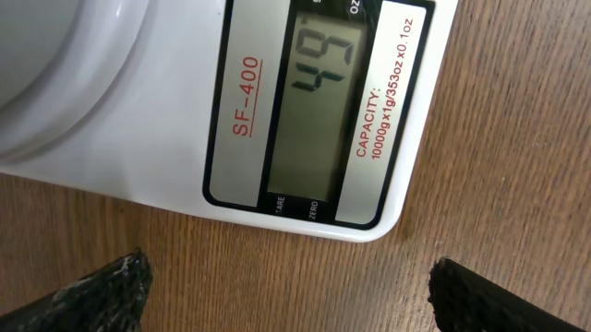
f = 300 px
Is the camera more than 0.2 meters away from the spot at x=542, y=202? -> no
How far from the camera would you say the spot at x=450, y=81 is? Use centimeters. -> It's 9.8 centimeters away.
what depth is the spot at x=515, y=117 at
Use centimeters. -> Looks like 9.8 centimeters.
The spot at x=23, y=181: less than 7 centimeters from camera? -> no
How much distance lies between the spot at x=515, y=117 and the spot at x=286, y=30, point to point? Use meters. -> Estimated: 0.079 meters.
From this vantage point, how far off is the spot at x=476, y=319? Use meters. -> About 0.077 meters.
